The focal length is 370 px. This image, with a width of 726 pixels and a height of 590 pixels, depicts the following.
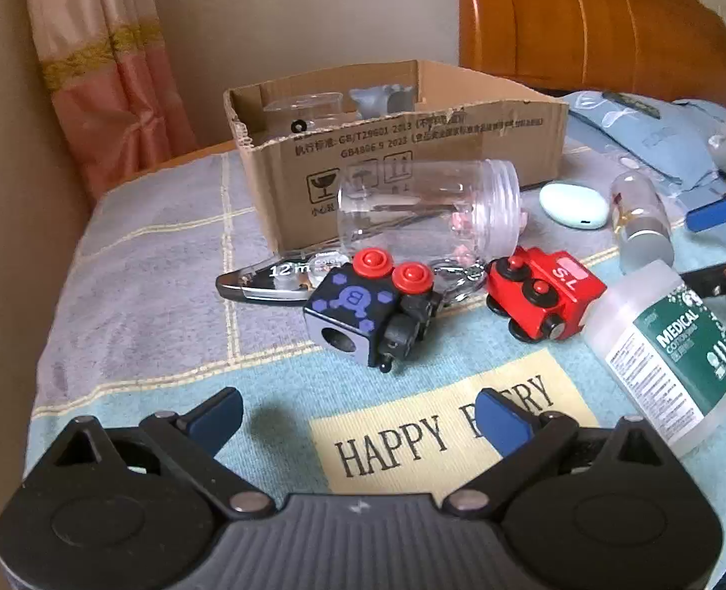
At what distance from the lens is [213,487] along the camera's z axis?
0.061 meters

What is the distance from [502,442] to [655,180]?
0.683 metres

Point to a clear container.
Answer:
(303,113)

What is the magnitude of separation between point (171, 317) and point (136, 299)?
1.38 inches

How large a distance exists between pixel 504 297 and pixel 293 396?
0.348 ft

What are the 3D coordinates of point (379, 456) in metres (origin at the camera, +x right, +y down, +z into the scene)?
(0.006, 0.060, 0.129)

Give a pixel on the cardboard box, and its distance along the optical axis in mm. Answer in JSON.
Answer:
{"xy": [414, 133], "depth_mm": 199}

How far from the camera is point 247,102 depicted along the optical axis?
346 millimetres

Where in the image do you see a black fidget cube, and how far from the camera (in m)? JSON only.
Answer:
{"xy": [364, 318], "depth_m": 0.149}

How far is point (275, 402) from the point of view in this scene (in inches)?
5.95

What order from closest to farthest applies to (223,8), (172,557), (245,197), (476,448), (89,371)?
(172,557)
(476,448)
(89,371)
(245,197)
(223,8)

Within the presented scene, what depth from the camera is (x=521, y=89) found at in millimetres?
265

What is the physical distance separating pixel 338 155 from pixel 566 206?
0.159 m

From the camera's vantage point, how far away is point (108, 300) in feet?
0.656

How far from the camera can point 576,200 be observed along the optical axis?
0.226 m

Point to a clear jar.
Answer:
[424,213]

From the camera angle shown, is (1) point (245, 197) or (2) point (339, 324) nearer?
(2) point (339, 324)

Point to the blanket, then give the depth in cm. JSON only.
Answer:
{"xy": [153, 288], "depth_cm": 20.7}

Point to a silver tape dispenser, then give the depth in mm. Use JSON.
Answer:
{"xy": [268, 283], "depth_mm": 196}

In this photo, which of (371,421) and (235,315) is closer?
(371,421)

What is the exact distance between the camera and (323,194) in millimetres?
203

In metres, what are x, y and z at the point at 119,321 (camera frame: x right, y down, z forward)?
(-0.144, 0.015, 0.187)

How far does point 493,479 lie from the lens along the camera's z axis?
0.064 m
